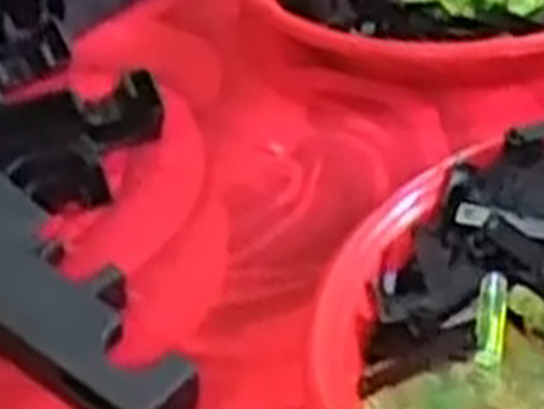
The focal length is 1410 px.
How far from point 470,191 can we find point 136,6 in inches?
11.85

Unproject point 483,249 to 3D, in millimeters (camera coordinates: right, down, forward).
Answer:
(79, 17, 525)

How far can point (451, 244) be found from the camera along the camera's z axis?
526mm

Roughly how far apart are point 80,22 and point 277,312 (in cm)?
29.4

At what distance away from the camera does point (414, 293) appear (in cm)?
51.1

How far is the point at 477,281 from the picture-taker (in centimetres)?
51.9

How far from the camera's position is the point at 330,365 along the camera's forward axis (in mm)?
499

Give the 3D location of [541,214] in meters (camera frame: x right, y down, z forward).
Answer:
(0.102, 0.004, 0.528)

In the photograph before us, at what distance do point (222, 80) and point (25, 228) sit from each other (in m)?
0.166

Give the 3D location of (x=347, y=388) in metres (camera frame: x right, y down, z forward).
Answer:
(0.026, 0.063, 0.487)

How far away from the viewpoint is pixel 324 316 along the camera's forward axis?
1.712 ft

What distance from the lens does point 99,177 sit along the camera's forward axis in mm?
628

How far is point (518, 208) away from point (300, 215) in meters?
0.106

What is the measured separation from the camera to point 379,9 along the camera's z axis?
26.56 inches

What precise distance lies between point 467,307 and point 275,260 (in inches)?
4.00

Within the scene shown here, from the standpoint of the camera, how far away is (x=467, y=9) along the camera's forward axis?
2.243ft

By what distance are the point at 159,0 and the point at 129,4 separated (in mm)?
16

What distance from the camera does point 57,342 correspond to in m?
0.507
